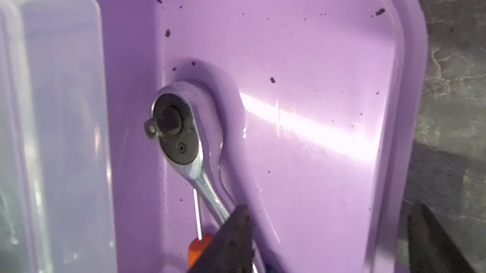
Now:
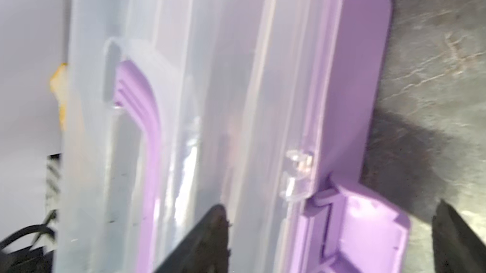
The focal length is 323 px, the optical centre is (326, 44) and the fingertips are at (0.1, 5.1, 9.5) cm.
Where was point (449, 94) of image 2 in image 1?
[426, 116]
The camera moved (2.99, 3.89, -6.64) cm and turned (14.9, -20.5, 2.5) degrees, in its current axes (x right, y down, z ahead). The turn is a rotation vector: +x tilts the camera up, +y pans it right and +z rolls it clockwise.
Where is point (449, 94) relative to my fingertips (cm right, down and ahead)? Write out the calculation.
Same point in image 1: (426, 116)
Lens distortion: small
With the camera's turn undone = (426, 116) rotated by (-14.9, 20.5, -2.5) degrees = (605, 232)
Disparity in x = 605 − 449 = 156 px
Pixels from centre = 605 − 326 = 279 px
Depth = (focal length × move right − pixels from centre × move ahead) ÷ disparity = (323 × 2.99 − 279 × (-6.64)) ÷ 156 = (965.77 − (-1852.56)) ÷ 156 = 2818.33 ÷ 156 = 18.1 cm
Right of the camera = (x − centre x) × depth ÷ focal length = (449 − 326) × 18.1 ÷ 323 = 6.9 cm
Down from the camera = (y − centre y) × depth ÷ focal length = (94 − 44) × 18.1 ÷ 323 = 2.8 cm
From the fingertips = (right, down, depth) − fingertips = (6.9, 2.8, 18.1) − (0.1, 5.1, 9.5) = (6.8, -2.3, 8.6) cm
Would the fingertips close on that exact spot? no
